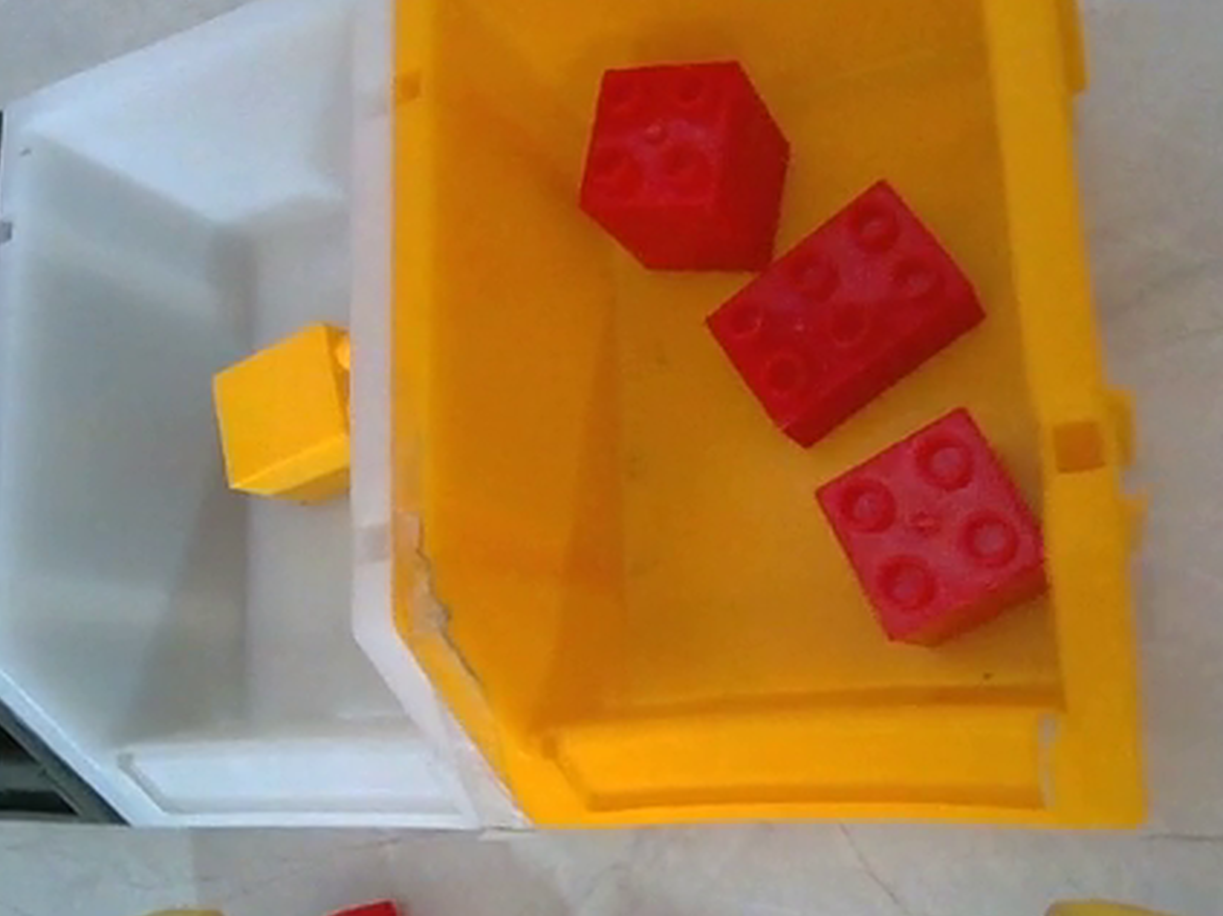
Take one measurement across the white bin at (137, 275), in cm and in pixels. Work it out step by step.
Physical span ≈ 18.4 cm
Edges: (143, 51), (256, 823)
Apparent span = √((256 − 143)² + (823 − 51)²) = 780 px
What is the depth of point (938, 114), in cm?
25.2
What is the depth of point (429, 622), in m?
0.206
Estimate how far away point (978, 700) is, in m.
0.204
